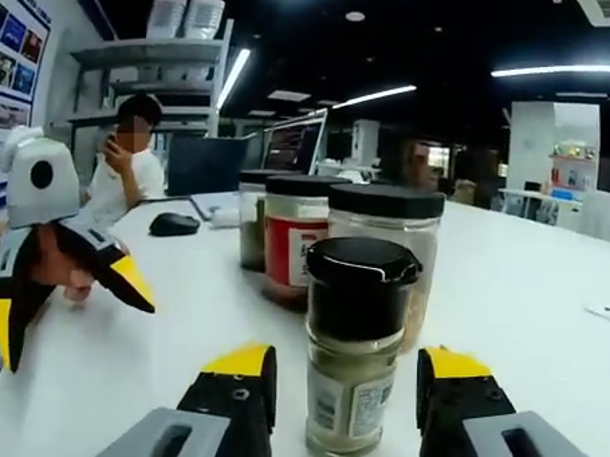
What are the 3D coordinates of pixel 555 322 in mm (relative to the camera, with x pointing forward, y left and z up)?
(194, -253, -103)

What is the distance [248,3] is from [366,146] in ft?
11.890

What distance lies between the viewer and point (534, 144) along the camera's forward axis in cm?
355.5

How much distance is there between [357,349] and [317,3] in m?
3.248

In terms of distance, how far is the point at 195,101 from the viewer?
11.680 ft

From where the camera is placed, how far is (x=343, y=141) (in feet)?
17.499

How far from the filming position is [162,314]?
237mm

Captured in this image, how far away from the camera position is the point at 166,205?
775mm

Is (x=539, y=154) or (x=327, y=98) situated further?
(x=327, y=98)

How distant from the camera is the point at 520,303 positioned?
0.245m

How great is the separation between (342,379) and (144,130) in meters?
1.364

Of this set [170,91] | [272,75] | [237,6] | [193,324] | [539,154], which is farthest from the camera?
[272,75]

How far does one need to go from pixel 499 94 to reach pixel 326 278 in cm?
581.1

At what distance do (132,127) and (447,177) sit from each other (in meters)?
5.099

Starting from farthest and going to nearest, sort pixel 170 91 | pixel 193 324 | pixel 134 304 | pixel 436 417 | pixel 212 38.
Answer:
pixel 170 91
pixel 212 38
pixel 193 324
pixel 134 304
pixel 436 417

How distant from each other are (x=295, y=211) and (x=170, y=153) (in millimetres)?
800

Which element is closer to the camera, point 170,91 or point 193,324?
point 193,324

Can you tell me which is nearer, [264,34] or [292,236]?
[292,236]

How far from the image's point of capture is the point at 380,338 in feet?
0.291

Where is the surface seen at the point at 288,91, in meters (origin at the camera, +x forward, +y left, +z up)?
(5.239, 0.391, 2.740)

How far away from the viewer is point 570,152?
228.6 centimetres

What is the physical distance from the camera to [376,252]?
95mm

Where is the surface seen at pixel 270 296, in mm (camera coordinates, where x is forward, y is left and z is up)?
(287, 37, -71)
